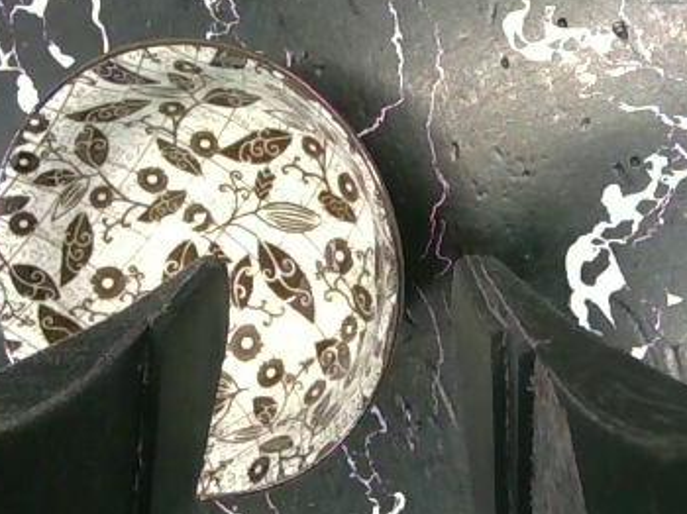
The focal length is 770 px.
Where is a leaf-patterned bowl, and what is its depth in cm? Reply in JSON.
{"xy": [177, 152], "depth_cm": 23.3}
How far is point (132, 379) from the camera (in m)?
0.087
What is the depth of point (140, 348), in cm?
9.4
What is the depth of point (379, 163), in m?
0.236
